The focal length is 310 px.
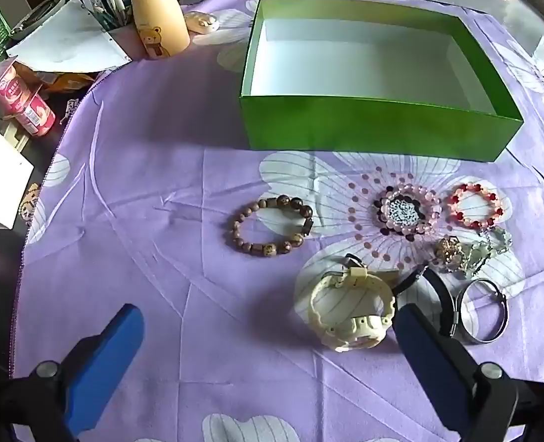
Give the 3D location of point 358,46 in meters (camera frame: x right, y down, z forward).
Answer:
(0.121, -0.242, 0.363)

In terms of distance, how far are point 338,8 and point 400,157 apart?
0.710 feet

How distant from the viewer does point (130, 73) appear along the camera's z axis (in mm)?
380

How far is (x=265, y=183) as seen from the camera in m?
0.281

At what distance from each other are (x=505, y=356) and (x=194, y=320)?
27.7cm

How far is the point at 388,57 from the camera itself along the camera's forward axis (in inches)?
13.79

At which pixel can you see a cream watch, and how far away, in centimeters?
(350,309), 23.0 centimeters

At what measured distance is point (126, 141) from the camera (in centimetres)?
31.8

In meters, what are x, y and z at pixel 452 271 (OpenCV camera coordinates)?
(0.157, 0.045, 0.232)

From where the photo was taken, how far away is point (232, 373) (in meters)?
0.213

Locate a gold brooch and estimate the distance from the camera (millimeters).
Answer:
[453, 251], 228 millimeters

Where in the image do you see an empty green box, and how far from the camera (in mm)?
[373, 129], 257 mm

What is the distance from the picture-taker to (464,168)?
27.4 cm

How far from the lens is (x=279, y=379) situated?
0.210 metres

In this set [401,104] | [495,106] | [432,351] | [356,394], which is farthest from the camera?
[495,106]

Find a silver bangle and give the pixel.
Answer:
(482, 311)

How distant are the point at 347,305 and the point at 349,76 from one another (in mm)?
265

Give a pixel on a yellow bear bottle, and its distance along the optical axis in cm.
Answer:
(159, 20), 33.0 cm

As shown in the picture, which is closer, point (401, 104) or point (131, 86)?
point (401, 104)

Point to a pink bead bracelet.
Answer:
(405, 212)

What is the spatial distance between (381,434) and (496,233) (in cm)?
21.3

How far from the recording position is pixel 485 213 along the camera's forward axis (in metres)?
0.253

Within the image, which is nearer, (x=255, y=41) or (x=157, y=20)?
(x=255, y=41)
